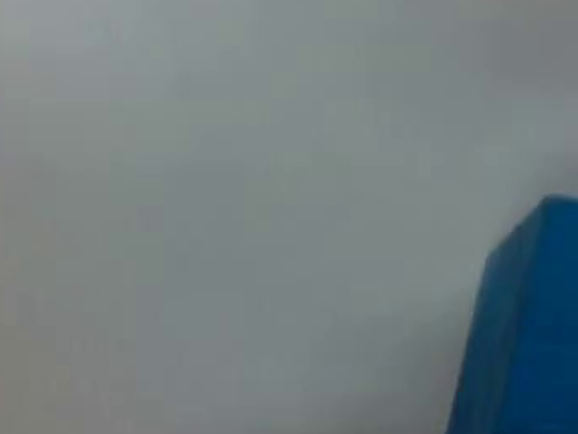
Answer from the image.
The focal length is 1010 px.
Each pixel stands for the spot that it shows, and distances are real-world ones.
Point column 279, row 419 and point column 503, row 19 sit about 7.6 cm from each other.
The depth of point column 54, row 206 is 17.1 cm.
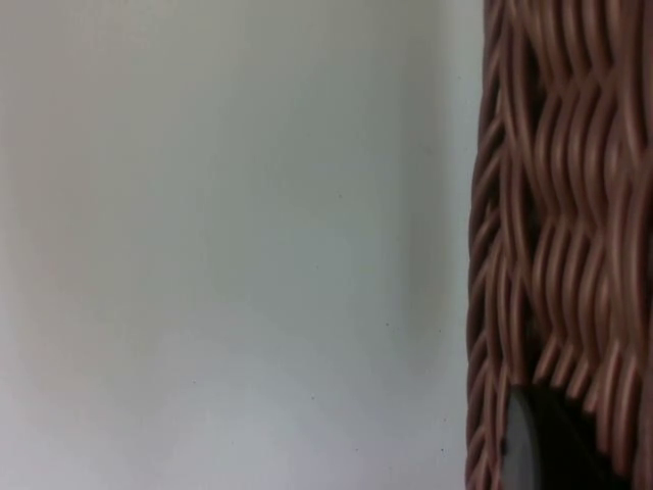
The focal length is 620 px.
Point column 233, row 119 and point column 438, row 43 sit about 12.4 cm from each other.
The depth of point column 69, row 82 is 26.2 cm.
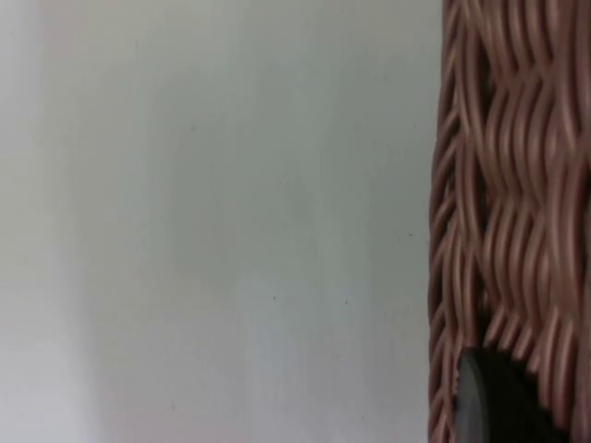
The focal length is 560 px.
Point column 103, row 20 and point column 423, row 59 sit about 14.5 cm from each other.
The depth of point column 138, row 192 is 20.6 cm.
